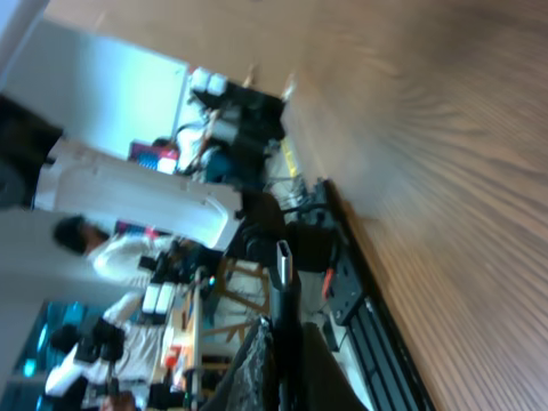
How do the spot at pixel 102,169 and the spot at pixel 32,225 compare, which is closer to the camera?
The spot at pixel 102,169, by the look of it.
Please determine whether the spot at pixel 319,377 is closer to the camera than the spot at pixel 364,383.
yep
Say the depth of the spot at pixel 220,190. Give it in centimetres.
It's roughly 42.6 cm from the lens.
